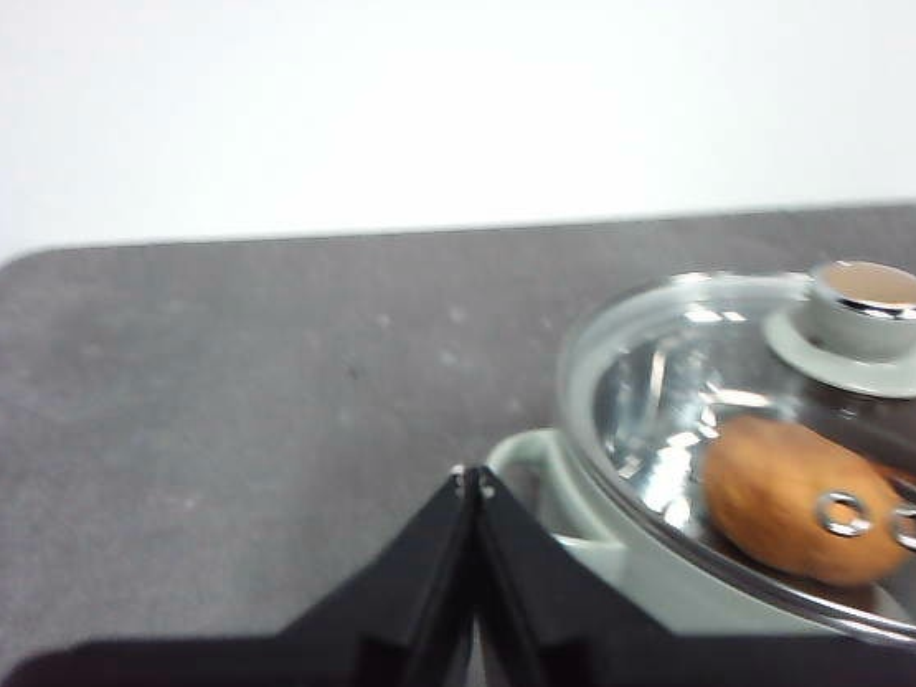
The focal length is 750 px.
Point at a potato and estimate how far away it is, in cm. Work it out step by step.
Pixel: (791, 497)
Endpoints: (704, 454), (904, 558)
Span in pixels = √((904 − 704)² + (558 − 454)²) = 225 px
Actual span ≈ 9.4 cm
Distance from the camera = focal length × actual span ÷ span in pixels = 750 × 9.4 ÷ 225 = 31.3 cm
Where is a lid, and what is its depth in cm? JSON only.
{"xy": [758, 423], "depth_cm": 36.5}
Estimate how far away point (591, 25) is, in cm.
74.0
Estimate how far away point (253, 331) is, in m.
0.625
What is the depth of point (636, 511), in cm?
26.0
